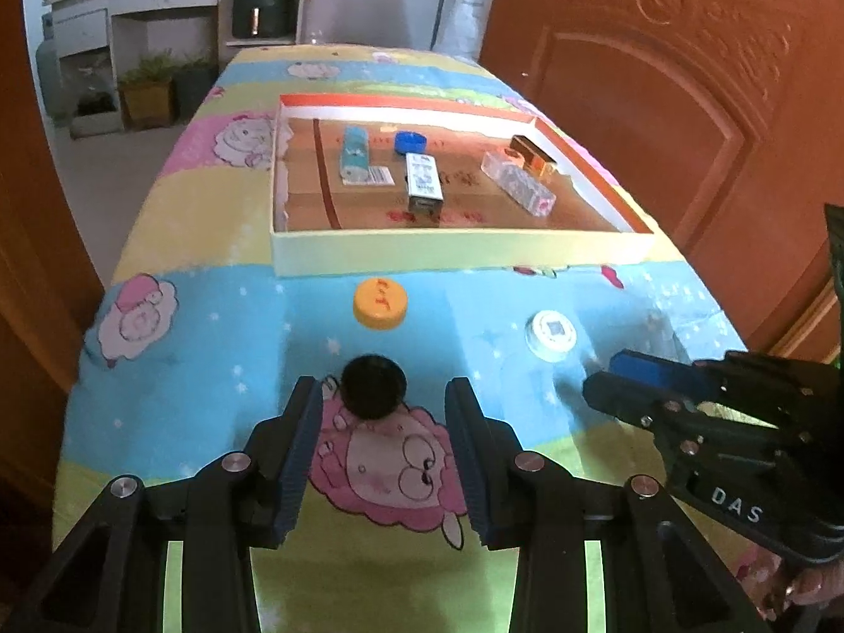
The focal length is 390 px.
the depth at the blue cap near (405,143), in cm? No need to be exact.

About 34 centimeters.

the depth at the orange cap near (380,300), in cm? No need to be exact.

About 21 centimeters.

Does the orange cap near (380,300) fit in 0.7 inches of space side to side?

No.

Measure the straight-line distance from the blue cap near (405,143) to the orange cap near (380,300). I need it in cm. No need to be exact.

About 19 centimeters.

